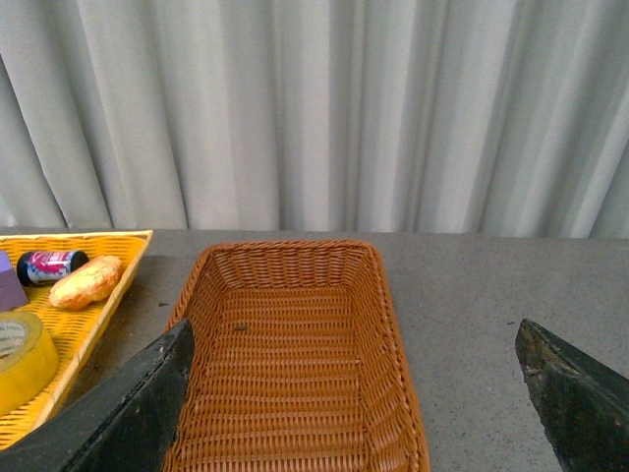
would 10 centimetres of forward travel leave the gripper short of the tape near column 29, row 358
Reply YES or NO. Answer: YES
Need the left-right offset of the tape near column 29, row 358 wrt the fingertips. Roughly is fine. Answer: The lateral offset of the tape near column 29, row 358 from the gripper fingertips is 30 centimetres to the left.
